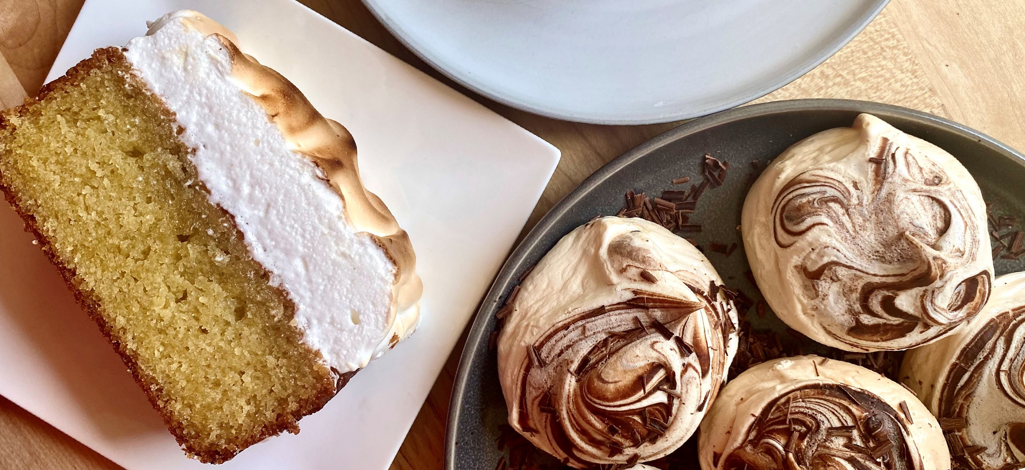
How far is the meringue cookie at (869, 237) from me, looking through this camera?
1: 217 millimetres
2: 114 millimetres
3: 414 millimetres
1: 217 millimetres
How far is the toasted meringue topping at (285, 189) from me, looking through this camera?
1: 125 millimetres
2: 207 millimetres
2: 207 millimetres
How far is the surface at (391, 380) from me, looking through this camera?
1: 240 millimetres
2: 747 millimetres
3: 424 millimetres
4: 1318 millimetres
1: 240 millimetres
